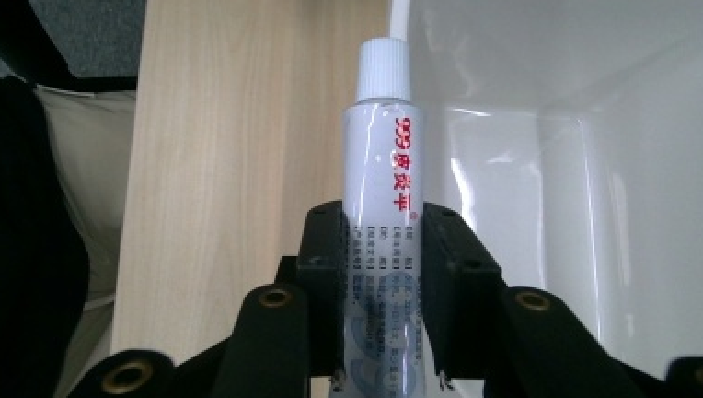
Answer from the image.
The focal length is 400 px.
<question>Is the bin located at (595, 150) set back farther from the camera than the white tube located at (380, 150)?</question>
<answer>Yes</answer>
<question>Depth estimate for pixel (610, 41), please.</question>
<answer>Roughly 0.237 m</answer>
<question>Tell me the distance from the viewpoint to pixel (681, 297).</question>
<answer>Roughly 0.243 m</answer>
<question>Depth of pixel (652, 323) from the viewer?</question>
<answer>Roughly 0.257 m</answer>
<question>How much distance separates the camera from pixel (32, 98)?</question>
<answer>Roughly 0.352 m</answer>
